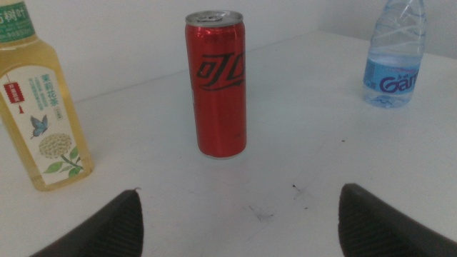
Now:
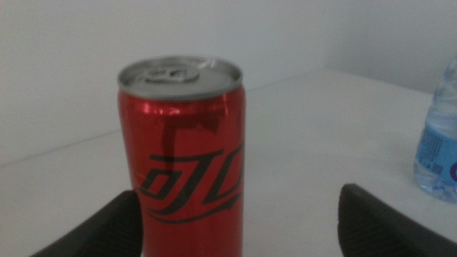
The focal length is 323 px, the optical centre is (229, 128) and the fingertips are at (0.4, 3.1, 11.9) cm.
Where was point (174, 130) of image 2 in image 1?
[212, 42]
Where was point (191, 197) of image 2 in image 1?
[220, 76]
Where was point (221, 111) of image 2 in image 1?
[232, 33]
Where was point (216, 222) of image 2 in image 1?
[232, 92]
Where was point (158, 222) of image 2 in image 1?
[204, 91]
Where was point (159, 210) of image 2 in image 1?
[205, 84]
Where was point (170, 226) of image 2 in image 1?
[210, 92]
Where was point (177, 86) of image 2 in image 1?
[212, 22]
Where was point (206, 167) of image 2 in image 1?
[227, 61]
